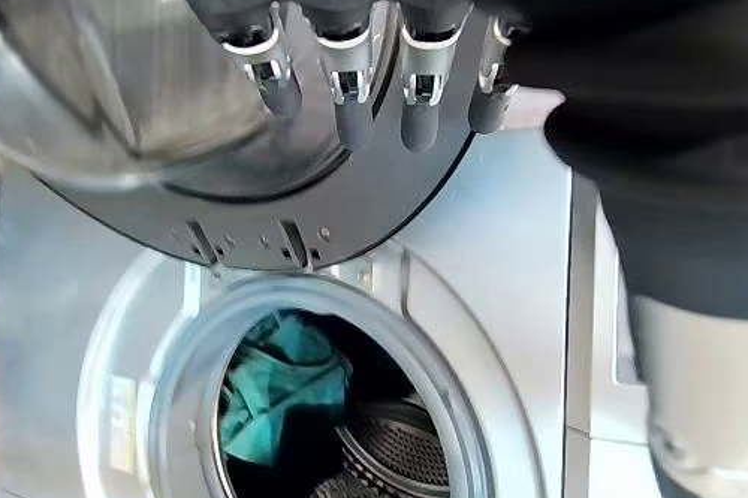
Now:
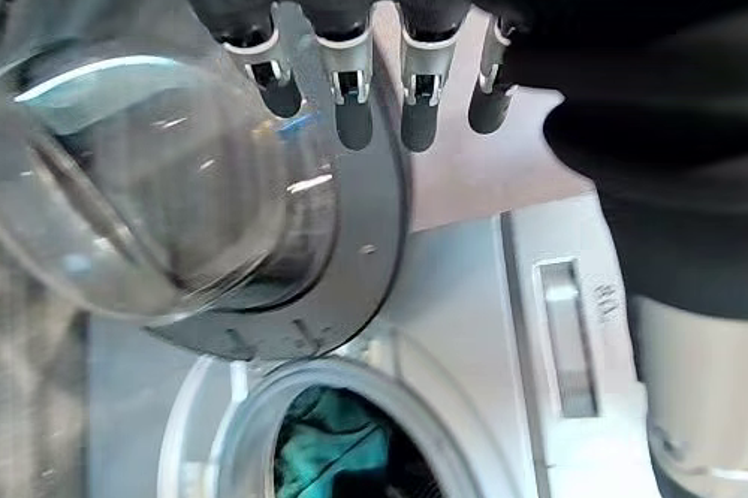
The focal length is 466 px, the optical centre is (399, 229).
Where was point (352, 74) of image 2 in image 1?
on the gripper
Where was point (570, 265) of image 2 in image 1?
hidden
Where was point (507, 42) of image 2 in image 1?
on the gripper
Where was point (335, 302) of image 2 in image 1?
[345, 206]
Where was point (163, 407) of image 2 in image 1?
[91, 307]
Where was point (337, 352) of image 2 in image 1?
[331, 270]
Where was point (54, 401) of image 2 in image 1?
out of view
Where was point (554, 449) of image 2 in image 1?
[592, 418]
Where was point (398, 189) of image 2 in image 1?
hidden
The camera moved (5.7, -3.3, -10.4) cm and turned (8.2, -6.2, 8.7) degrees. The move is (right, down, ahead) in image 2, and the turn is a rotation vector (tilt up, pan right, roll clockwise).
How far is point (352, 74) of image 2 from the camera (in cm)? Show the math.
In image 1: it moves with the camera, so can't triangulate
Depth ≈ 14.6 cm
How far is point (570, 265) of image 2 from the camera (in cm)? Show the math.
In image 1: hidden, so can't triangulate
Depth ≈ 39.0 cm
